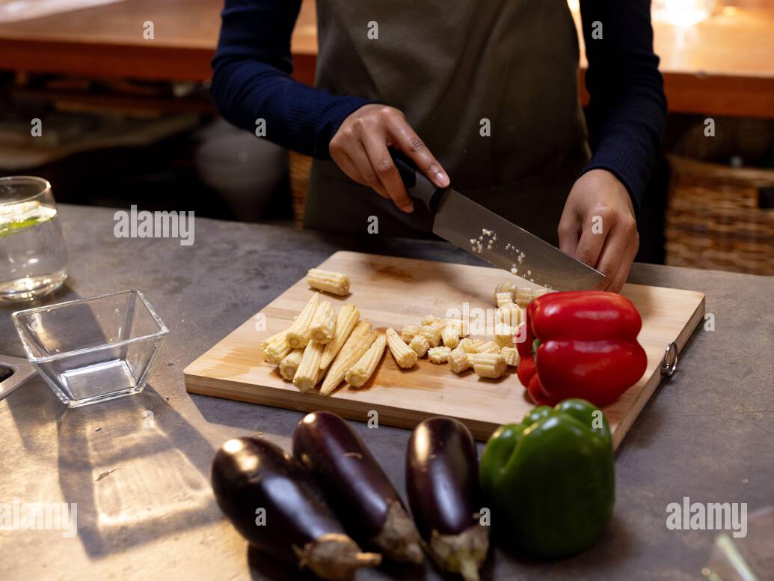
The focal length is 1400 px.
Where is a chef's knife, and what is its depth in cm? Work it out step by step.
Position in the image: (495, 236)
Edges: (392, 156), (586, 288)
Apparent span = sqrt((586 - 392)**2 + (288 - 156)**2) = 235 px
Actual span ~ 23.6 cm
Distance = focal length * actual span / apparent span = 1400 * 23.6 / 235 = 140.6 cm
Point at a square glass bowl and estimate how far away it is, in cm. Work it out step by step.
Position in the image: (93, 346)
Edges: (25, 350), (164, 340)
Apparent span = sqrt((164 - 25)**2 + (350 - 340)**2) = 139 px
Actual span ~ 13.0 cm
Distance = focal length * actual span / apparent span = 1400 * 13.0 / 139 = 130.9 cm
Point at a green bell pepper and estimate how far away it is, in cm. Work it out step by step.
Position in the image: (551, 478)
Edges: (532, 554), (570, 398)
Apparent span = sqrt((570 - 532)**2 + (554 - 398)**2) = 161 px
Actual span ~ 12.0 cm
Distance = focal length * actual span / apparent span = 1400 * 12.0 / 161 = 104.3 cm
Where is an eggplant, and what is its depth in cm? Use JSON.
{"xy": [446, 496], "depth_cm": 104.5}
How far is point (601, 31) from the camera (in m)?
1.605
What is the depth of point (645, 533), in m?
1.083
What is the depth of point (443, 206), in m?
1.430
